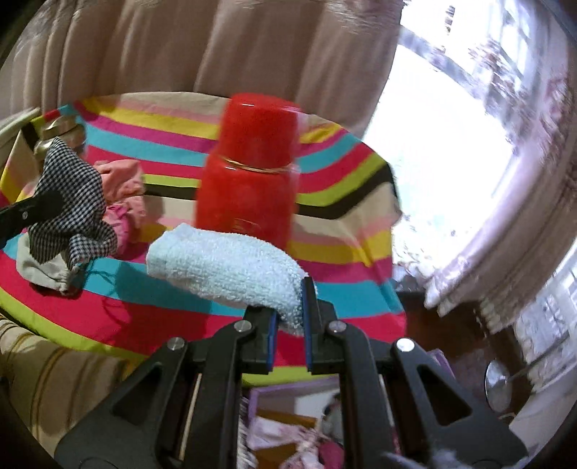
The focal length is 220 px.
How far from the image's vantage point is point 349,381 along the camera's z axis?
2.02 inches

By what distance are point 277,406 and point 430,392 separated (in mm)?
301

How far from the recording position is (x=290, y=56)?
1.467ft

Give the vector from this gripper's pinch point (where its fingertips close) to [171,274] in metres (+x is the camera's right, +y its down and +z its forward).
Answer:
(-0.064, -0.011, -0.026)

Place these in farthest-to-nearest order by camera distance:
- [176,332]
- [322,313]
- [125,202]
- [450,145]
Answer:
[450,145] > [125,202] > [176,332] > [322,313]

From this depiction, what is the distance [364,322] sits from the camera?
29.5 centimetres

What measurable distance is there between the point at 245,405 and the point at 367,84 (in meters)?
0.650

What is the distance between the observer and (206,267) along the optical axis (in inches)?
4.01

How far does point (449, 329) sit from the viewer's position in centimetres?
107.2

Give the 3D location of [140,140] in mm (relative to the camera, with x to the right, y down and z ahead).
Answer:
(-432, -248, 496)

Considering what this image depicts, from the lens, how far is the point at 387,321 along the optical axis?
29.9cm

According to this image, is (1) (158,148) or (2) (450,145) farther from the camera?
(2) (450,145)

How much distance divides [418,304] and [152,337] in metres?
1.400

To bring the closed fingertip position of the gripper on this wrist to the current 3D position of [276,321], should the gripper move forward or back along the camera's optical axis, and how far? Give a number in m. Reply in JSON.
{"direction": "back", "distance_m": 0.036}

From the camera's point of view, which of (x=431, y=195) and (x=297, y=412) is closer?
(x=297, y=412)

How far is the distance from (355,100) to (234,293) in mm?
570

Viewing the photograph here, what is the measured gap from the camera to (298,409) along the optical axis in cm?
25.4

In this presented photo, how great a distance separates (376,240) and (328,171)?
23.4 centimetres

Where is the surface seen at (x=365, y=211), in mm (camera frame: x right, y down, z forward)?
(142, -30, 408)

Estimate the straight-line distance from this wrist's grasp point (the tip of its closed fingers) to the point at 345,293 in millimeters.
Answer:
229

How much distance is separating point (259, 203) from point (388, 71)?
0.479m

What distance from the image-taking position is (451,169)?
2.345 feet

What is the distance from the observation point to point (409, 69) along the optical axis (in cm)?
46.9

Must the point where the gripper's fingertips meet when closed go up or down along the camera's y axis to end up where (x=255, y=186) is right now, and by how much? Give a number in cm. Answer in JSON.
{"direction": "up", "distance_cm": 7.5}

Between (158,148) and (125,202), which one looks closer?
(125,202)

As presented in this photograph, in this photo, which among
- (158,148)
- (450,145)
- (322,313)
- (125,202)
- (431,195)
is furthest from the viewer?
(431,195)

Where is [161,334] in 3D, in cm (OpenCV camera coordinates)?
(-15.3, 12.7, 20.8)
